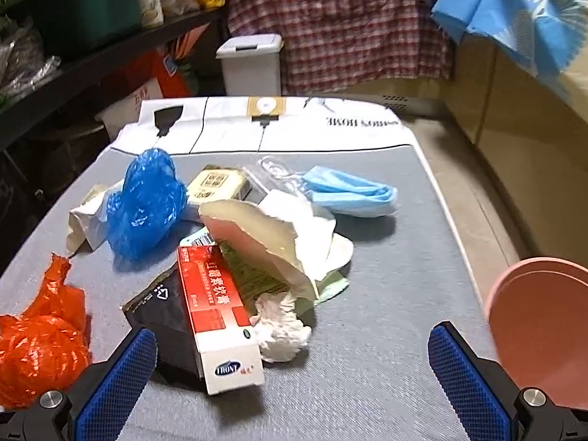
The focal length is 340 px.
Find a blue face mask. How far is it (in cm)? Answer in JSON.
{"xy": [348, 193], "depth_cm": 28.6}
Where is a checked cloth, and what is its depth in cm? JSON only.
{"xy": [335, 15], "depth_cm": 96.3}
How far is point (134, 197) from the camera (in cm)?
26.4
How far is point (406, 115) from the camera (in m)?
1.241
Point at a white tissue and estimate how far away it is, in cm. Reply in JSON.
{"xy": [282, 329], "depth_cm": 19.9}
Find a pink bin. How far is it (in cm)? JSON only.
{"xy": [570, 337], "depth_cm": 31.7}
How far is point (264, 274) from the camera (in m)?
0.235
